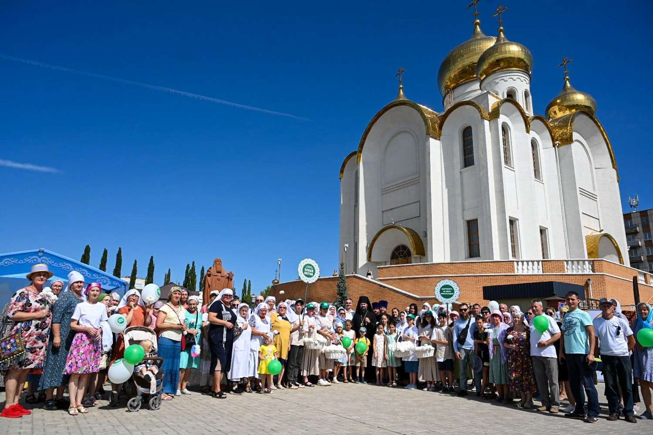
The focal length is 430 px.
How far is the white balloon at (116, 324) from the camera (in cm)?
641.0
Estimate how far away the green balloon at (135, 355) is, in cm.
573.0
